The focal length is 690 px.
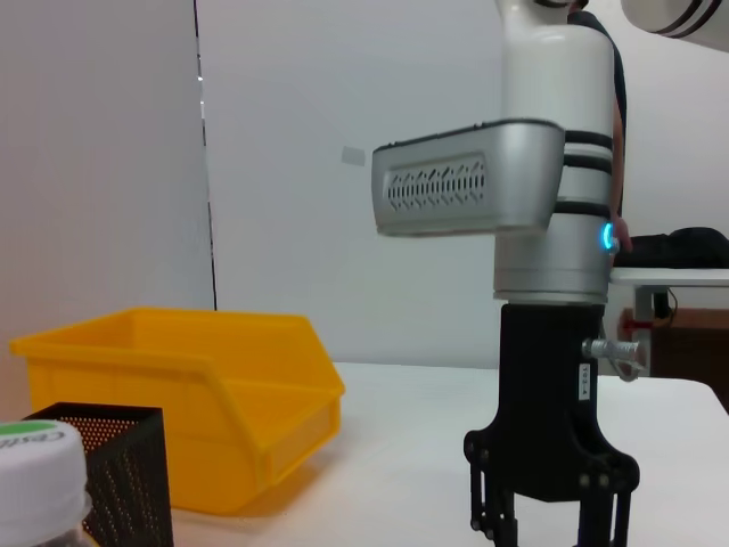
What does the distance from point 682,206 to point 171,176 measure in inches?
81.21

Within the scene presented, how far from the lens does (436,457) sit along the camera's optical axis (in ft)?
1.94

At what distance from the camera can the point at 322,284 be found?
90.0cm

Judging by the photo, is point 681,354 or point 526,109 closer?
point 526,109

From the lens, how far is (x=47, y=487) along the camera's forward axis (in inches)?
5.99

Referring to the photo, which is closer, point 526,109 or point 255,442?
point 526,109

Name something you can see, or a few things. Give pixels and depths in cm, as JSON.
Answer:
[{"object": "trash can", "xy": [171, 386], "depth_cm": 48.0}]

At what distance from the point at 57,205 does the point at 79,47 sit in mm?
159

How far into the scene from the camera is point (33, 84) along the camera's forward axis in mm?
619

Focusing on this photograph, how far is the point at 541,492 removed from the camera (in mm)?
321

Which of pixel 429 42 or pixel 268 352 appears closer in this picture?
pixel 268 352

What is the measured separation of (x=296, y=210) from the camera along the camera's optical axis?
892 millimetres

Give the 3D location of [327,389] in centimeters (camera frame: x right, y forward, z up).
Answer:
(-2.4, 57.9, -9.4)

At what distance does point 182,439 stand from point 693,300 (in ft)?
7.68

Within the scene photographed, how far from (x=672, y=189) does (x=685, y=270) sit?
1.864 feet

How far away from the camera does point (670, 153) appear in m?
2.38

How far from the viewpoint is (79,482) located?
163 mm

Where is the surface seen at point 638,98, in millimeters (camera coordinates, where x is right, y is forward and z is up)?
(953, 2372, 604)
